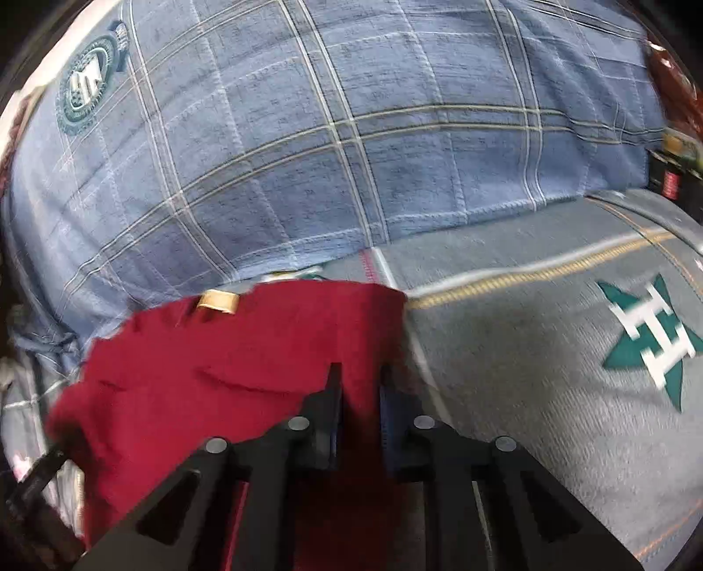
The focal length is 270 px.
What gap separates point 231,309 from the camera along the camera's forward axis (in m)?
0.203

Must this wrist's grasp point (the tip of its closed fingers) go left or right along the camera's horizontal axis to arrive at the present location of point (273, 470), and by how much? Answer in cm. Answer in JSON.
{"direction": "left", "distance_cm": 2.3}

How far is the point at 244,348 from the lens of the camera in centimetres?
16.2

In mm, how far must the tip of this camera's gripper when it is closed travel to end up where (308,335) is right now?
39

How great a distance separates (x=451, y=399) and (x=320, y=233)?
0.511ft

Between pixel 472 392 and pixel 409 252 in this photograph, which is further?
pixel 409 252

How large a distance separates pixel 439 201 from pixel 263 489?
0.201m

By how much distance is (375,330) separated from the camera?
0.134m

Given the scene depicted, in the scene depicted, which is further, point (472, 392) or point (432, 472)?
point (472, 392)

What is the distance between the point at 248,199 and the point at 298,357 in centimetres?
12.9

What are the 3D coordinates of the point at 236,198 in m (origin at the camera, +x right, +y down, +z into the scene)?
(-0.093, -0.079, 0.187)

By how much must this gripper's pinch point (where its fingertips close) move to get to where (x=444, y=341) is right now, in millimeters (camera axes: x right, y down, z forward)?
(45, -14, 4)

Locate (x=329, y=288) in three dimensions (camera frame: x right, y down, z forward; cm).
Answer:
(-1.6, -0.7, 17.0)

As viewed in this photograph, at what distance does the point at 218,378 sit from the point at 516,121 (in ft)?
0.911

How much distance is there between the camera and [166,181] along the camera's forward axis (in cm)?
17.2

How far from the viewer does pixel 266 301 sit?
18.9 cm

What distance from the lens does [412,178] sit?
17.9 centimetres

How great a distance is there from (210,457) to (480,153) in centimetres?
22.8

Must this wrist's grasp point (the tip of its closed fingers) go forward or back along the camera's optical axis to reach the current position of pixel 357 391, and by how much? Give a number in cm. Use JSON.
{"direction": "back", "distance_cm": 2.5}

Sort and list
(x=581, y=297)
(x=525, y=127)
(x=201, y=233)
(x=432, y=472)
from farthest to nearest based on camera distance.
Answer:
1. (x=201, y=233)
2. (x=525, y=127)
3. (x=581, y=297)
4. (x=432, y=472)

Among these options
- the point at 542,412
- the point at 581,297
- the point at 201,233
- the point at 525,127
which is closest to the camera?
the point at 542,412

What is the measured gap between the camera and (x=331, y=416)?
0.083 metres

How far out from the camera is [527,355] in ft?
0.356

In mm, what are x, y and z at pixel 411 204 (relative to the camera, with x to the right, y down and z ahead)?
(43, -71, 192)

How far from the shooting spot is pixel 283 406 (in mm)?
126

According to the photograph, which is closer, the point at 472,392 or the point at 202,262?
the point at 472,392

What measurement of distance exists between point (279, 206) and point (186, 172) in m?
0.088
